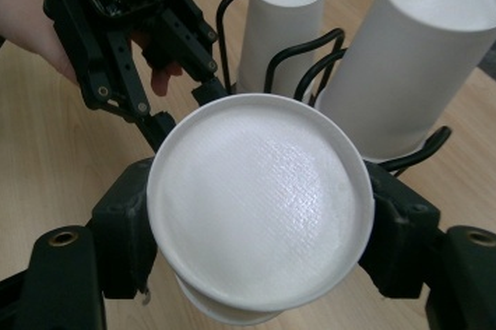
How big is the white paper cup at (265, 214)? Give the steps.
Physical size ≈ 5.3 cm
Endpoints: (217, 100), (303, 304)
Size in pixels = sqrt((303 - 217)^2 + (304 - 100)^2) = 221 px
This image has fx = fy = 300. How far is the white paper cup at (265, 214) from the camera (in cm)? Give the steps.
Distance = focal length * physical size / size in pixels = 300 * 5.3 / 221 = 7.2 cm
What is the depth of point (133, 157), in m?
0.33
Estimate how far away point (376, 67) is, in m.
0.16
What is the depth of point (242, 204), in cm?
7.4
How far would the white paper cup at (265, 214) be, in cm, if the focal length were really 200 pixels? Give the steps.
Distance = focal length * physical size / size in pixels = 200 * 5.3 / 221 = 4.8 cm
